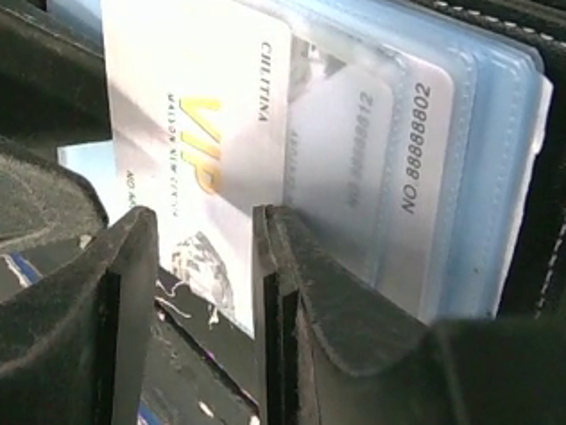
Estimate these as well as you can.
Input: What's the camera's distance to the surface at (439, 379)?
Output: 1.5 in
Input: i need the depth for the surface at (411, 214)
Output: 4.8 in
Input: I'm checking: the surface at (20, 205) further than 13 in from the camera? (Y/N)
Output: N
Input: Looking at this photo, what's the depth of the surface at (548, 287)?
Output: 4.7 in
